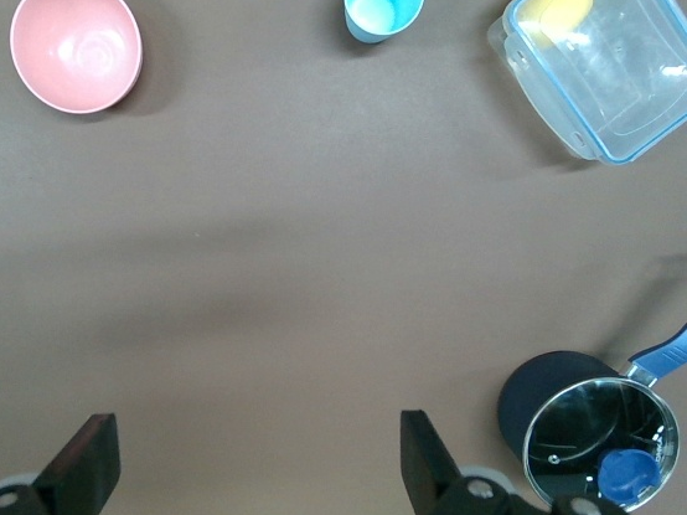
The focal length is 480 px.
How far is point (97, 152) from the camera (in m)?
0.56
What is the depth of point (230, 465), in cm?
62.8
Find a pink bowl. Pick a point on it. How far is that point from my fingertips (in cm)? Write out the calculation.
Where the fingertips would meet: at (261, 417), depth ≈ 16.4 cm
Pink bowl: at (73, 36), depth ≈ 51.8 cm
Forward = object depth − fingertip depth = 51.8 − 16.4 = 35.4 cm
Right of the fingertips ≈ -22.8 cm
Down from the fingertips ≈ -28.4 cm
Straight-line distance = √(forward² + right² + down²) = √(35.4² + (-22.8)² + (-28.4)²) = 50.8 cm
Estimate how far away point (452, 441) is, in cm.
61.8
